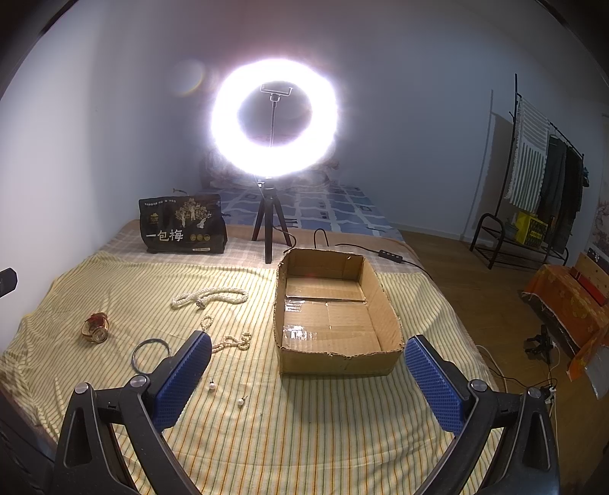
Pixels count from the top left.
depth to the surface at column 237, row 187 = 125.2 cm
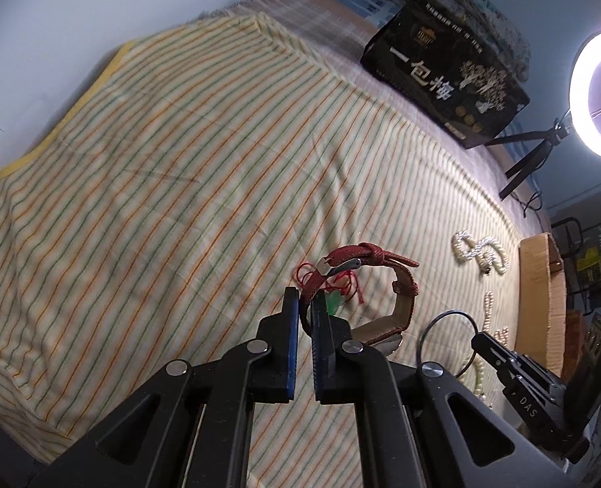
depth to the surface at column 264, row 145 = 18.4 cm
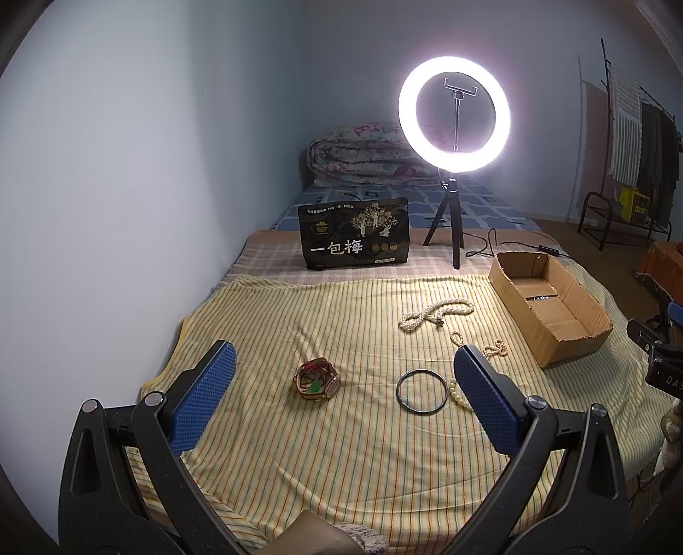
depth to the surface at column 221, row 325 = 42.9 cm
